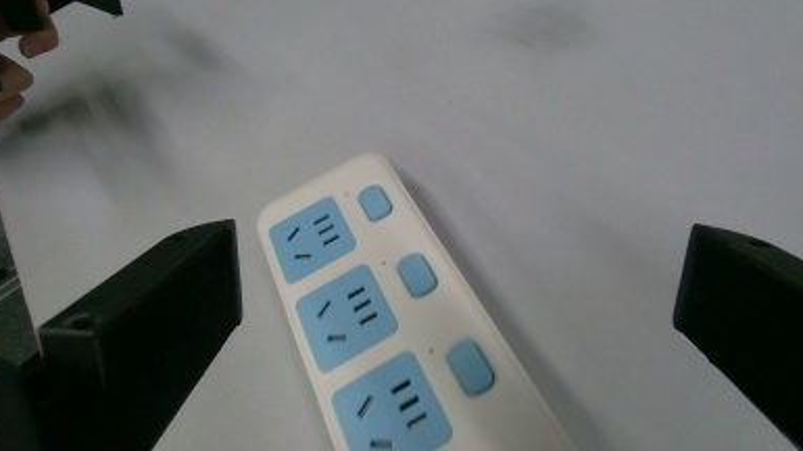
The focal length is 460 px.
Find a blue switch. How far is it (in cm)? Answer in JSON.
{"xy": [470, 366], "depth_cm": 16.0}
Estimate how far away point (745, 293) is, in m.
0.074
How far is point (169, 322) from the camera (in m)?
0.070
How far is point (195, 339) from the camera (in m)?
0.077
